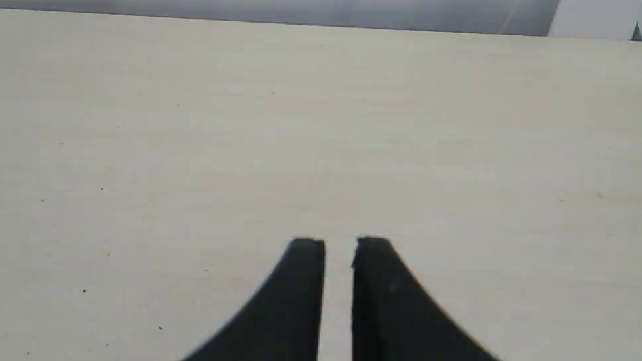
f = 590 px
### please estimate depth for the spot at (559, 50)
around 657 mm

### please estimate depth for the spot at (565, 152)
around 485 mm

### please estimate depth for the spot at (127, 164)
around 437 mm

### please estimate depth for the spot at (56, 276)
around 347 mm

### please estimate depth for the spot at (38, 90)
around 518 mm

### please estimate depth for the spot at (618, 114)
around 543 mm

